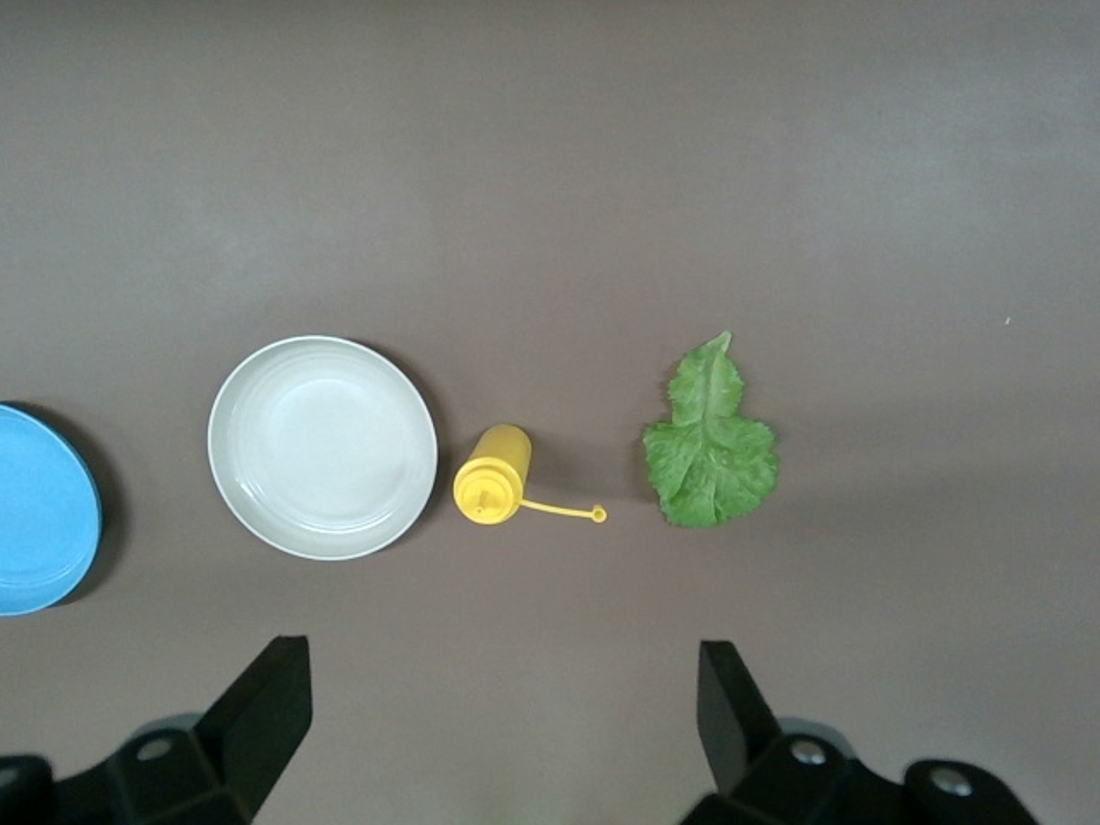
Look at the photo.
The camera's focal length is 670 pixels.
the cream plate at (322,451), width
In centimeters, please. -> 19.6 cm.
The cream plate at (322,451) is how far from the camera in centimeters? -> 59.1 cm.
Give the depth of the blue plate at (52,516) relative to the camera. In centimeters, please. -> 58.9 cm.
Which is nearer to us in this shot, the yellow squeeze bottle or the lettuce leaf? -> The yellow squeeze bottle.
